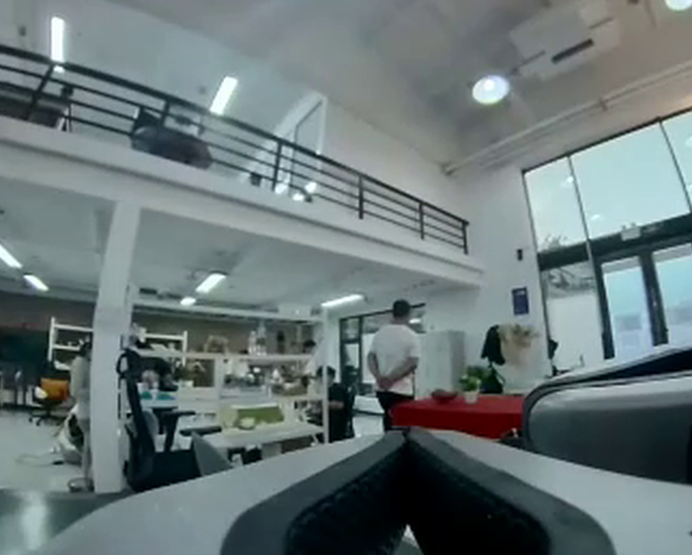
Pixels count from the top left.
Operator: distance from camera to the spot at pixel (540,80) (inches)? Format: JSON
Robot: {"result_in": 155.3}
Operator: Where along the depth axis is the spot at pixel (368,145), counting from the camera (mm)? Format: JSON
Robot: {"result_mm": 4754}
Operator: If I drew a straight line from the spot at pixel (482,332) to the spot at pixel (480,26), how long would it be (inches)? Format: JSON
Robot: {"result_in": 191.0}
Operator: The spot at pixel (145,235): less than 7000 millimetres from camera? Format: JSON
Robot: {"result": true}
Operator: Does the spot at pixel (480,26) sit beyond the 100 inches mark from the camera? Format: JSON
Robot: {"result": true}
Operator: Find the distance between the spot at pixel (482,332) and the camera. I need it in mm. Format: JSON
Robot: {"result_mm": 5284}
